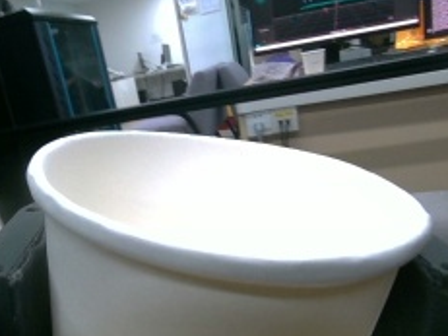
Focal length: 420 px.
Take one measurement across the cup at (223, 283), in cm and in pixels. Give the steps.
True span ~ 5.2 cm
Edge pixels: (51, 283), (390, 283)
Span in pixels = 390 - 51 = 339 px
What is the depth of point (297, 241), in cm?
9.8
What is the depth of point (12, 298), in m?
0.068
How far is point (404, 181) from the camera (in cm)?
140.2
